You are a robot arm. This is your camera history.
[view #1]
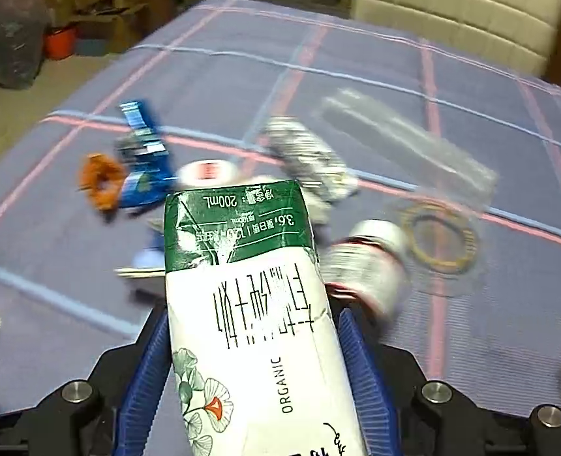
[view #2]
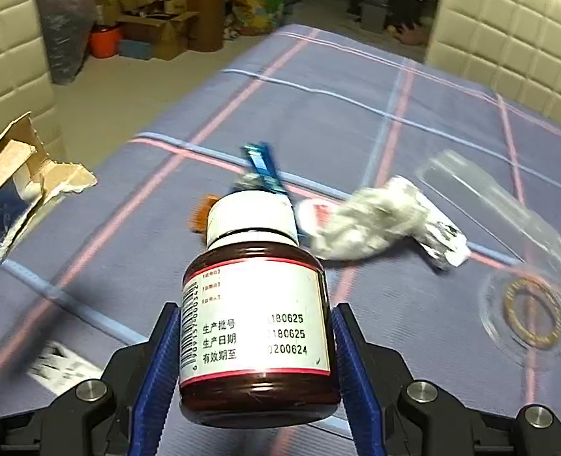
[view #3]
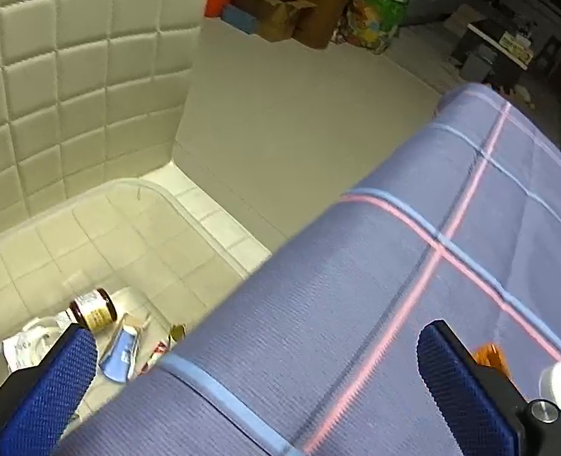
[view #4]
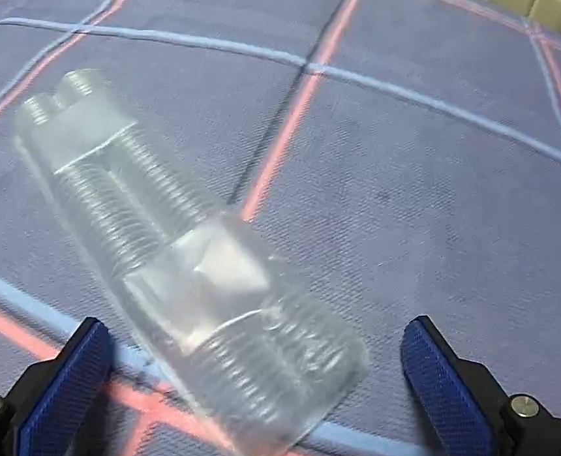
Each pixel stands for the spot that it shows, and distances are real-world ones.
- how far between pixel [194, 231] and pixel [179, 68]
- 4.5 inches
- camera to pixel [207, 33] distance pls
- 8.2 inches
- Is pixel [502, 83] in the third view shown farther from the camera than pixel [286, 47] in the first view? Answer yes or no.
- yes
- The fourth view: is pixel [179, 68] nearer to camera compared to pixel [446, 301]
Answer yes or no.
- no
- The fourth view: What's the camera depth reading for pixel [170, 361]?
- 4.3 inches
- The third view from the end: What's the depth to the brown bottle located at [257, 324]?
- 3.7 inches
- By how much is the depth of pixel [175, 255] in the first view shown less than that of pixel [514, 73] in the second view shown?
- 19.9 inches
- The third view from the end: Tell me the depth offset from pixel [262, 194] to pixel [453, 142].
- 11.0 inches
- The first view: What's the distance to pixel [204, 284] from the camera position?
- 4.3 inches
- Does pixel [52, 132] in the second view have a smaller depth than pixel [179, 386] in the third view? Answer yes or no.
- no
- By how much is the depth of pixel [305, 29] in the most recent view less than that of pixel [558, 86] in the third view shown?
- 160.5 inches
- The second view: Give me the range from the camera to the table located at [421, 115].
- 17.2 inches
